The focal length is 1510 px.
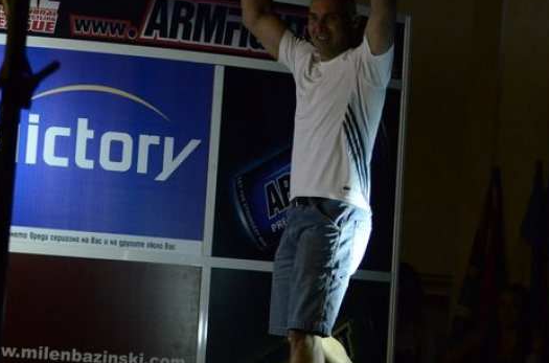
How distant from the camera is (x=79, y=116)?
714 cm

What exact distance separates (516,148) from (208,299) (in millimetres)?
6327

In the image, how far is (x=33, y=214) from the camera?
23.3 ft

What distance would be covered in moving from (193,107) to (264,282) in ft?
2.97

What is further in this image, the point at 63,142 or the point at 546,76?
the point at 546,76

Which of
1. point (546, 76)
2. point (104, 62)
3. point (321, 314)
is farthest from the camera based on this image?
point (546, 76)

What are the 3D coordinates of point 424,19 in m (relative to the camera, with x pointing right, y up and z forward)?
(1.39, 1.51, 13.97)

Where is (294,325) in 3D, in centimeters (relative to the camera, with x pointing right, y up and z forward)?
(8, -58, 608)

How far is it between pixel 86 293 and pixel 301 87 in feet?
5.01

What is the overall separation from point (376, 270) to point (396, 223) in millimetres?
250

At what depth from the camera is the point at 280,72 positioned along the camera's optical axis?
729 centimetres

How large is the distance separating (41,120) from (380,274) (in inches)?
70.1

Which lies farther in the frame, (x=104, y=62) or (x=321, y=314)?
(x=104, y=62)

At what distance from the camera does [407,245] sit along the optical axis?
44.7ft

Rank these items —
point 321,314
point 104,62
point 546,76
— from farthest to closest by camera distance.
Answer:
1. point 546,76
2. point 104,62
3. point 321,314

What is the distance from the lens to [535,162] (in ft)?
41.5

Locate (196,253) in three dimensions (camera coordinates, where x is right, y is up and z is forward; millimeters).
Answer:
(-372, -342, 7166)

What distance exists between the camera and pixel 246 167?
7.24 metres

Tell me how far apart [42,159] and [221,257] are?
96 cm

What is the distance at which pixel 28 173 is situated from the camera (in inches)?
280

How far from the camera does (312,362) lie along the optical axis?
614 centimetres

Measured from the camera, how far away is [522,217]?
1260cm

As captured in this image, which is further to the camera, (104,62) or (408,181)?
(408,181)
